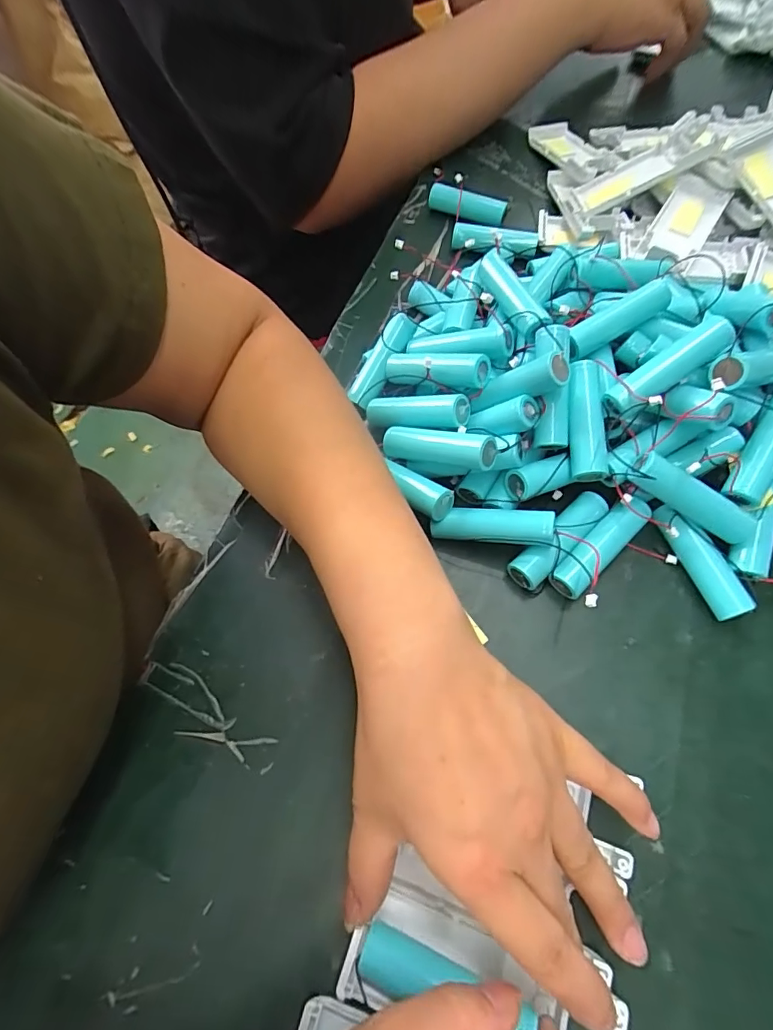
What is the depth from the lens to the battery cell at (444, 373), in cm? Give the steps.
Opposite edges: (385, 371), (489, 374)
Actual size across the line of sight ≈ 6.1 cm
Apparent size = √((489 - 385)² + (374 - 371)²) = 104 px
Focal length ≈ 470 px
Distance from the camera = focal length · actual size / apparent size = 470 · 6.1 / 104 = 27.6 cm
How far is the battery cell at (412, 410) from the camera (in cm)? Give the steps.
Opposite edges: (365, 411), (470, 411)
Actual size across the line of sight ≈ 6.1 cm
Apparent size = 470 - 365 = 105 px
Distance from the camera = focal length · actual size / apparent size = 470 · 6.1 / 105 = 27.3 cm
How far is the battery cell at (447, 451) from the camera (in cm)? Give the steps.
Opposite edges: (382, 440), (496, 456)
Actual size across the line of sight ≈ 6.3 cm
Apparent size = √((496 - 382)² + (456 - 440)²) = 115 px
Distance from the camera = focal length · actual size / apparent size = 470 · 6.3 / 115 = 25.7 cm
